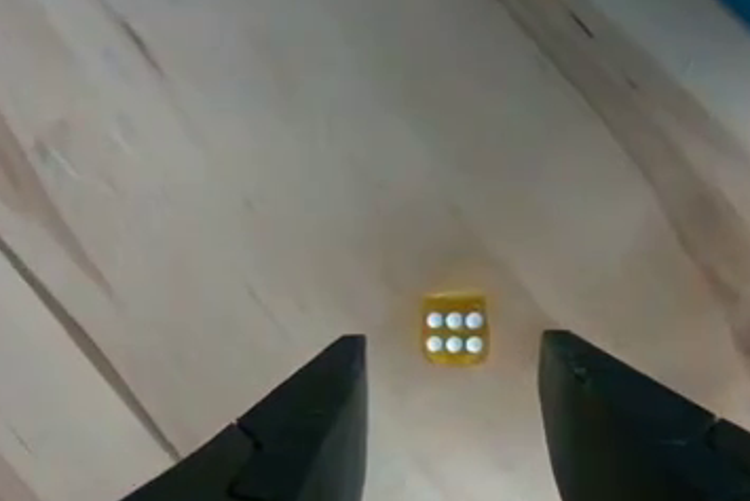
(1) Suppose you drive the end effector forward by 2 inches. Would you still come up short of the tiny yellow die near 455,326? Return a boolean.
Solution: false
